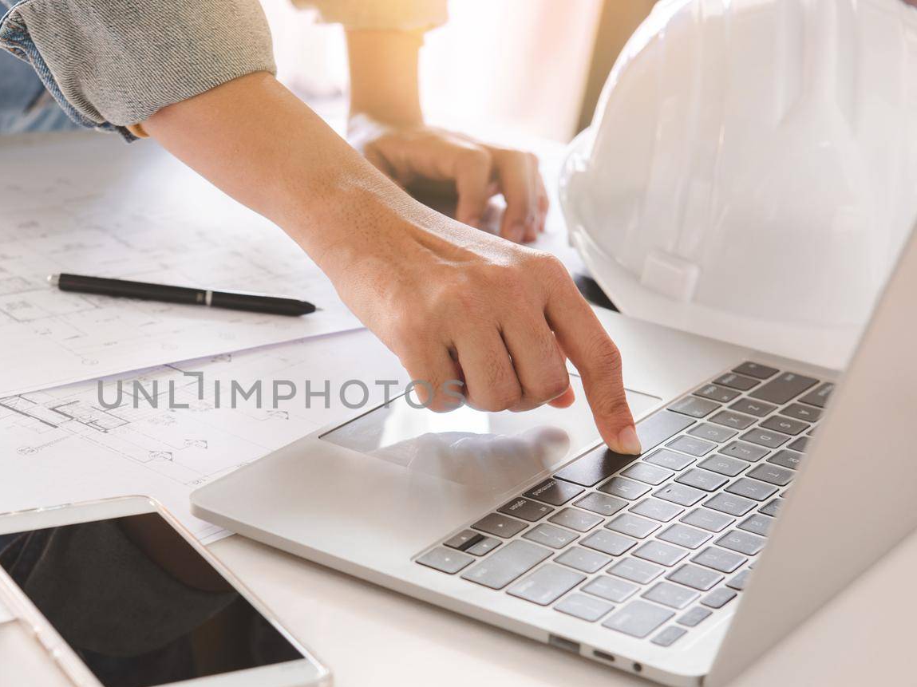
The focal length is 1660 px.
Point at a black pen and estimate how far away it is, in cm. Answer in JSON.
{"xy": [180, 295], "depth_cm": 87.4}
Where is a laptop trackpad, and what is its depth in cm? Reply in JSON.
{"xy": [478, 438], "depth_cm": 72.9}
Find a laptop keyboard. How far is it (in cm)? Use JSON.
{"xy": [654, 511], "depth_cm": 66.7}
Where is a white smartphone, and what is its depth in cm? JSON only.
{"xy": [140, 612], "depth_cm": 60.1}
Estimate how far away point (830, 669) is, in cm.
60.5
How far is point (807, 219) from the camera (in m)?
0.792
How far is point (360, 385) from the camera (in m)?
0.794
